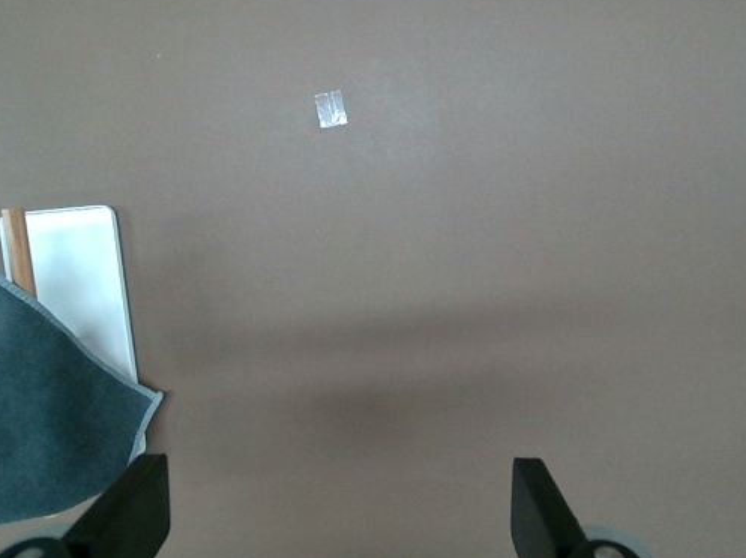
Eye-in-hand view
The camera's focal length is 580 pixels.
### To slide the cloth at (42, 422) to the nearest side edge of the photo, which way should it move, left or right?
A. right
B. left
B. left

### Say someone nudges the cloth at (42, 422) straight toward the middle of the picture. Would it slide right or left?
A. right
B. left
A. right

